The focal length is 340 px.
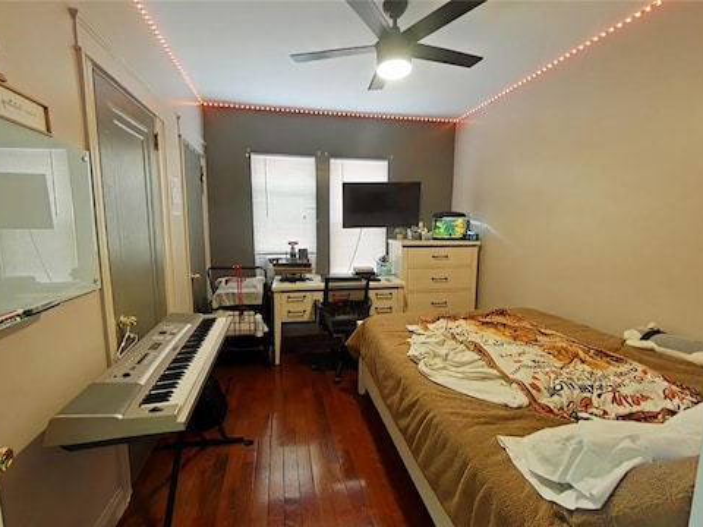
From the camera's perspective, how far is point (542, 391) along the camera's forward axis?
1.41 m

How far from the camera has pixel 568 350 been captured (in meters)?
1.78

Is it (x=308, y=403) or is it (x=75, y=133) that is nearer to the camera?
(x=75, y=133)

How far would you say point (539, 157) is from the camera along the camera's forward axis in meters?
2.85

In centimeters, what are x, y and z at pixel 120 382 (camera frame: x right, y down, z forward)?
(-88, 45, 125)

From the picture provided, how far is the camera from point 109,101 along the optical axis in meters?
1.49

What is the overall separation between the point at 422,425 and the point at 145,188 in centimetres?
189

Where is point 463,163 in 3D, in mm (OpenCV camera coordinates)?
(1272, -1154, 3978)

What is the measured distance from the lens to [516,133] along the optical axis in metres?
3.11

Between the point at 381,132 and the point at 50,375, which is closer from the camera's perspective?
the point at 50,375

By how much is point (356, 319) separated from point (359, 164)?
191 cm

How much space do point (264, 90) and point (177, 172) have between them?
1.18 meters

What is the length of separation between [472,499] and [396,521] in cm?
72

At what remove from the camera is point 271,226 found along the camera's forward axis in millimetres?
3821

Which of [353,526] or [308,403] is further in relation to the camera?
[308,403]

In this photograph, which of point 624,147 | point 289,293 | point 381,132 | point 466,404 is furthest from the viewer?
point 381,132

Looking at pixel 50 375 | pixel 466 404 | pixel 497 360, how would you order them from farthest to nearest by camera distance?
pixel 497 360
pixel 466 404
pixel 50 375

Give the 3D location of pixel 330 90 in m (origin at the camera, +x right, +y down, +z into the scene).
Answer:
(-0.20, -1.58, 3.09)

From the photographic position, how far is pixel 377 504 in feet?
5.49

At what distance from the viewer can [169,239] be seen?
225cm

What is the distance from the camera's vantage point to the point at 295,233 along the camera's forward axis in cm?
390

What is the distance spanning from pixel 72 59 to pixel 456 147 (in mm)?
3742

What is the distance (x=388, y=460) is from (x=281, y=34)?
269 cm
